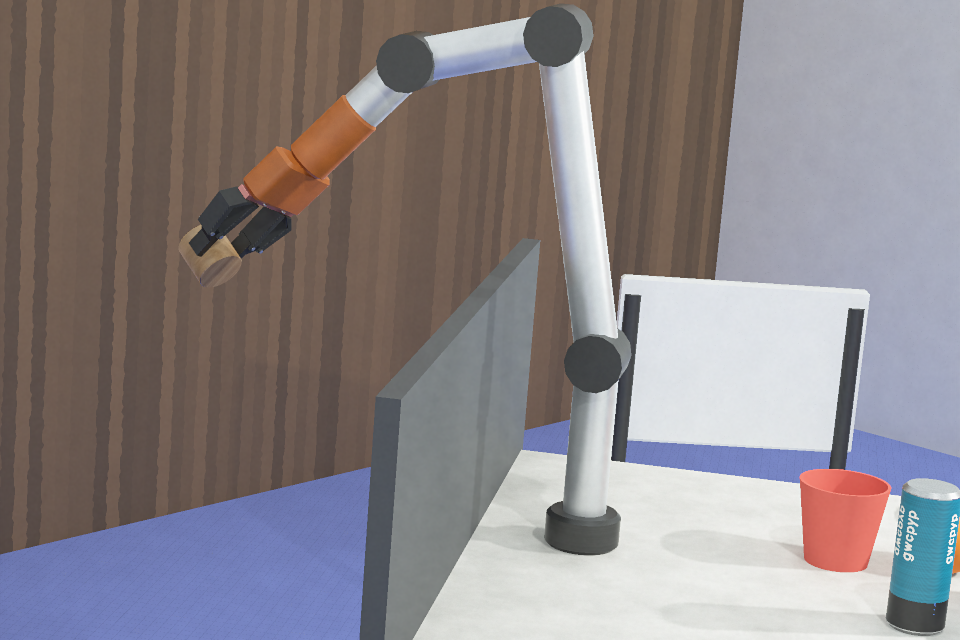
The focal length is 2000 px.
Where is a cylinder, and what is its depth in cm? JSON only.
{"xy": [211, 261], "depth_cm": 197.3}
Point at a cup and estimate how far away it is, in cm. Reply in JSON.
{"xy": [841, 517], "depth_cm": 193.1}
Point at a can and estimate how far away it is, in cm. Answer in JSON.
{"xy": [923, 557], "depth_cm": 177.9}
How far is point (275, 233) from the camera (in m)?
2.028
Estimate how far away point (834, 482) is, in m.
2.006
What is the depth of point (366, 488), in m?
4.896
